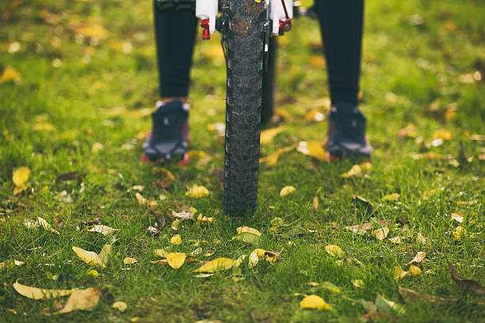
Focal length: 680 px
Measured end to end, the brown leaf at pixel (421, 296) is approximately 8.6 cm.
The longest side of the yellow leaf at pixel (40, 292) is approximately 8.8 cm.
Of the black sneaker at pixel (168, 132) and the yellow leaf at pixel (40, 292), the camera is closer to the yellow leaf.
